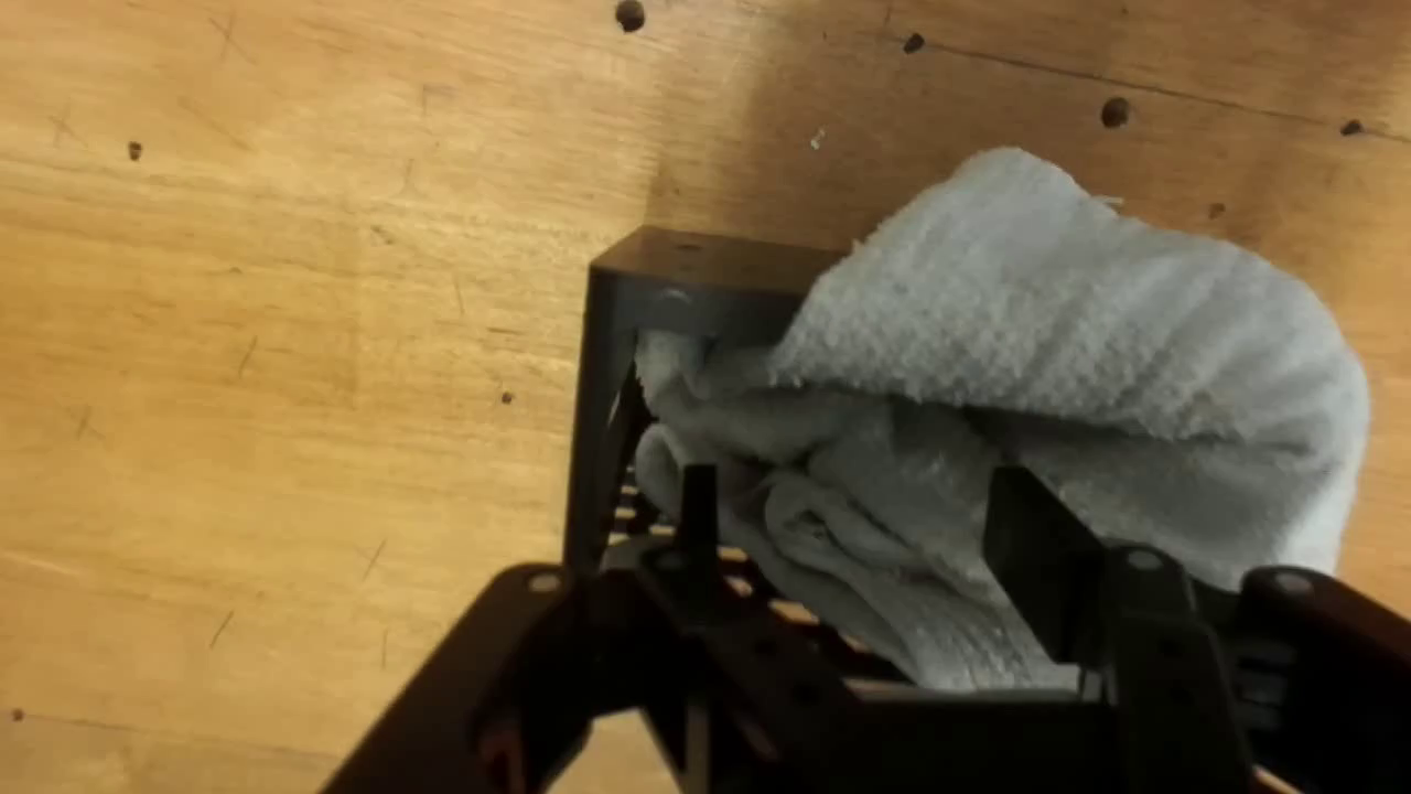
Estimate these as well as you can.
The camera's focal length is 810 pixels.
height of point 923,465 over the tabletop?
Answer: 106 millimeters.
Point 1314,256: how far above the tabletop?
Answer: 0 millimeters.
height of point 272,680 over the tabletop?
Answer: 0 millimeters.
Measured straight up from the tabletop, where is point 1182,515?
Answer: 132 millimeters.
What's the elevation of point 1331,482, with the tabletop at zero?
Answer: 141 millimeters.
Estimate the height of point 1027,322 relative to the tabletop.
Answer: 131 millimeters.
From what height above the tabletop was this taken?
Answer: 277 millimeters.
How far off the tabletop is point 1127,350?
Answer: 135 millimeters.
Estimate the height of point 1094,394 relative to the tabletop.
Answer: 134 millimeters.
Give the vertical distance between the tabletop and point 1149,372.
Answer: 136 millimeters.
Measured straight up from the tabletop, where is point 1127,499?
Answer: 126 millimeters.
